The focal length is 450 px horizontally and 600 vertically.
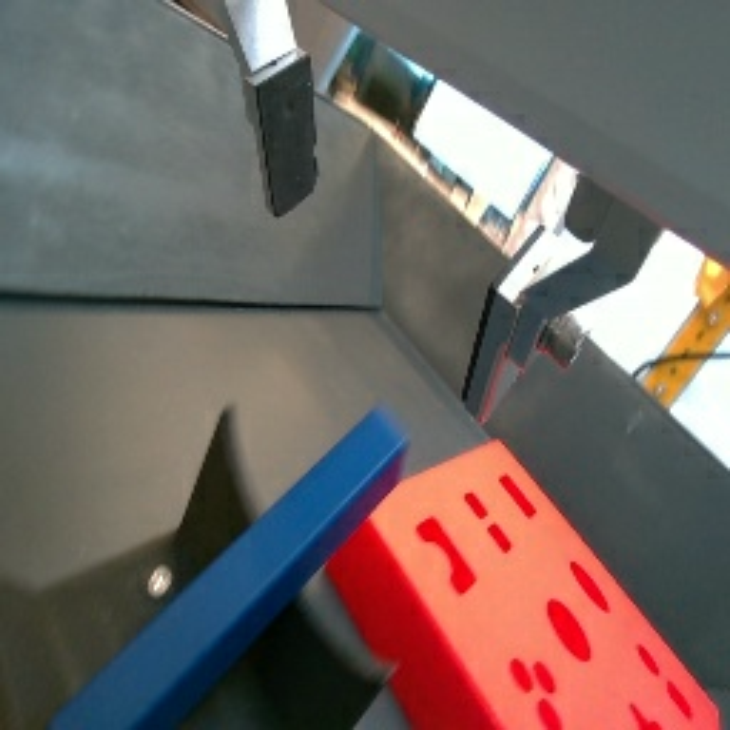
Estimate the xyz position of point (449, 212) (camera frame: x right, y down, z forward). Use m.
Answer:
(0.129, -0.159, 0.619)

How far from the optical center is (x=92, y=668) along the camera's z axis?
0.18 metres

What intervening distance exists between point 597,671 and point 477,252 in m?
0.40

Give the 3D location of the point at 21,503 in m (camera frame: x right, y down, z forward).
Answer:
(-0.165, 0.051, 0.217)

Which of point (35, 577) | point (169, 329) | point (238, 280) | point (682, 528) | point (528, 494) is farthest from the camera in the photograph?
point (682, 528)

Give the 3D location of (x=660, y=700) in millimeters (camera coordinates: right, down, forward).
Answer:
(214, 177, 311)

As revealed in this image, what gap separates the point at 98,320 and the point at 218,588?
22.8 cm

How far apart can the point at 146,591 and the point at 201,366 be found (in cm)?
16.5

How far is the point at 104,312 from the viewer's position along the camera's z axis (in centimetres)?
33.5

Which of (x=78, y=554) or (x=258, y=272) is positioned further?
(x=258, y=272)

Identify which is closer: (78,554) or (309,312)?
(78,554)

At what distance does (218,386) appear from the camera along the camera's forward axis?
1.154 ft

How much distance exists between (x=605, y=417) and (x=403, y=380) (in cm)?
23.7

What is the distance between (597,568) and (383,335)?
319mm

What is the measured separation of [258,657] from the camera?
0.22 metres

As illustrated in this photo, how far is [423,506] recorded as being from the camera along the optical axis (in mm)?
305

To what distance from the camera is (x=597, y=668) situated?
0.29 meters

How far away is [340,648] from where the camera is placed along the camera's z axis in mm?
186

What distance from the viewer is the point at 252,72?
137 mm

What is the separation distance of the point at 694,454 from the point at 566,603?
0.872 feet

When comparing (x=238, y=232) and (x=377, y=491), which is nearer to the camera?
(x=377, y=491)

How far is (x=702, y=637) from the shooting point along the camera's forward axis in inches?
17.97

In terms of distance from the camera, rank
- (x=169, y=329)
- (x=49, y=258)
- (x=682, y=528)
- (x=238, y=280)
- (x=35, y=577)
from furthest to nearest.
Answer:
(x=682, y=528), (x=238, y=280), (x=169, y=329), (x=49, y=258), (x=35, y=577)
